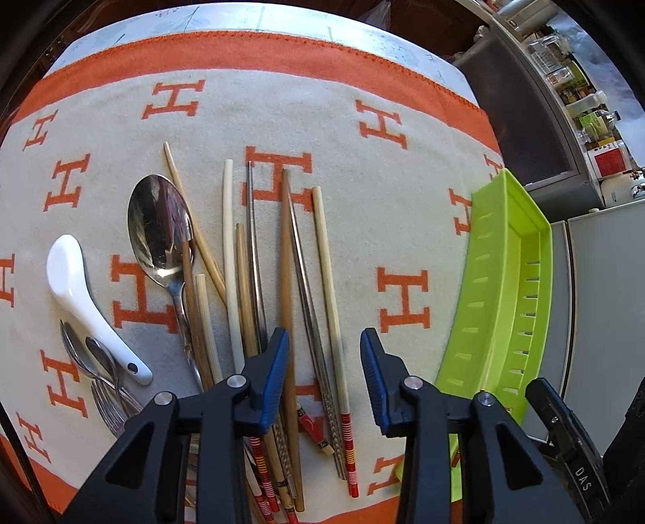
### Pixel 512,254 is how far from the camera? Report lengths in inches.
About 8.7 inches.

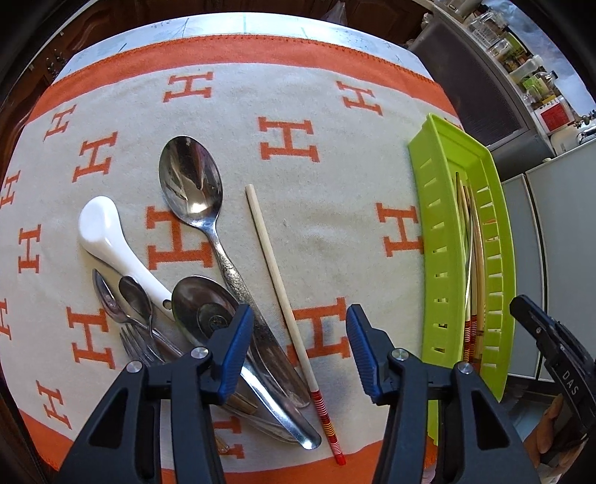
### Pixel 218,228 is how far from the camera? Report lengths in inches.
About 5.8 inches.

